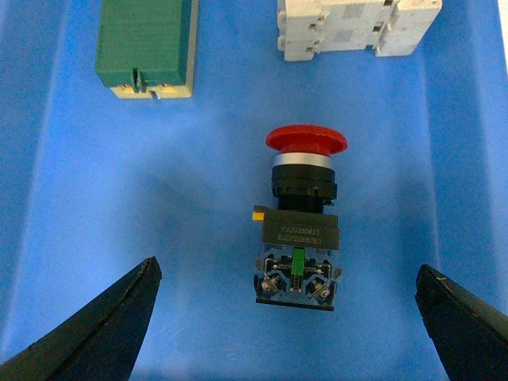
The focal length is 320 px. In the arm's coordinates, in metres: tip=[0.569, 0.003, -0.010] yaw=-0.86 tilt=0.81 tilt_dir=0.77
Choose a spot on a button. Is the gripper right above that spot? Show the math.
Button: at (302, 214)
Going straight down, the gripper lands at: (278, 267)
Gap right in the picture ≈ 0.010 m
Gap up in the picture ≈ 0.021 m
Picture right, in the arm's axes = (cos(yaw), sin(yaw)) = (cos(-0.86), sin(-0.86)) = (0.652, -0.758)
Picture up, in the arm's axes = (-sin(yaw), cos(yaw)) = (0.758, 0.652)
Move = gap right × picture right + gap up × picture up = 0.010 × (0.652, -0.758) + 0.021 × (0.758, 0.652) = (0.022, 0.006) m
Target = tip + move = (0.569, 0.003) + (0.022, 0.006) = (0.591, 0.009) m
Distance to move = √(0.022² + 0.006²) = 0.023 m
Lined up (within 0.02 m)? 0.023 ≥ 0.02, so no
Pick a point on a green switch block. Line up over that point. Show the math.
Green switch block: at (147, 48)
Going straight down, the gripper lands at: (278, 267)
Gap right in the picture ≈ -0.065 m
Gap up in the picture ≈ 0.104 m
Picture right, in the arm's axes = (cos(yaw), sin(yaw)) = (cos(-0.86), sin(-0.86)) = (0.652, -0.758)
Picture up, in the arm's axes = (-sin(yaw), cos(yaw)) = (0.758, 0.652)
Move = gap right × picture right + gap up × picture up = -0.065 × (0.652, -0.758) + 0.104 × (0.758, 0.652) = (0.036, 0.117) m
Target = tip + move = (0.569, 0.003) + (0.036, 0.117) = (0.605, 0.120) m
Distance to move = √(0.036² + 0.117²) = 0.122 m
Lined up to begin with (within 0.02 m)? 0.122 ≥ 0.02, so no
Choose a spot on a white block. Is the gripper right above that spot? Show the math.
White block: at (357, 28)
Going straight down, the gripper lands at: (278, 267)
Gap right in the picture ≈ 0.041 m
Gap up in the picture ≈ 0.119 m
Picture right, in the arm's axes = (cos(yaw), sin(yaw)) = (cos(-0.86), sin(-0.86)) = (0.652, -0.758)
Picture up, in the arm's axes = (-sin(yaw), cos(yaw)) = (0.758, 0.652)
Move = gap right × picture right + gap up × picture up = 0.041 × (0.652, -0.758) + 0.119 × (0.758, 0.652) = (0.117, 0.047) m
Target = tip + move = (0.569, 0.003) + (0.117, 0.047) = (0.686, 0.050) m
Distance to move = √(0.117² + 0.047²) = 0.126 m
Lined up (within 0.02 m)? 0.126 ≥ 0.02, so no
